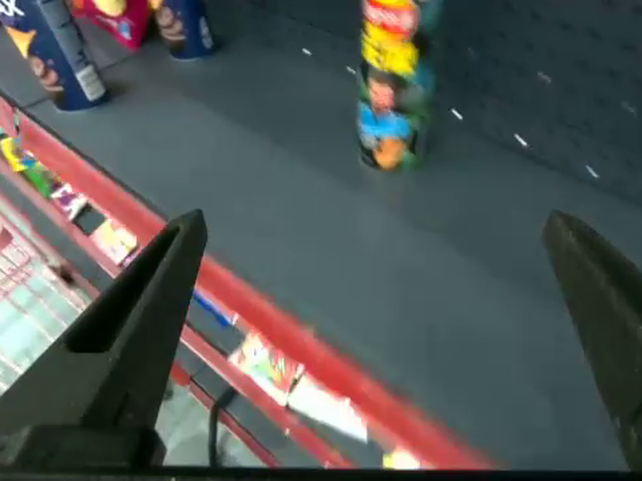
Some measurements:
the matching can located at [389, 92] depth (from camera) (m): 0.370
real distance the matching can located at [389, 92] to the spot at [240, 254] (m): 0.191
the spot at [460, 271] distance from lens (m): 0.372
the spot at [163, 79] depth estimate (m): 0.581
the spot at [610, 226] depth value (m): 0.396
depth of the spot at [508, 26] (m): 0.408
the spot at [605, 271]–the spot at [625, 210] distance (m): 0.390
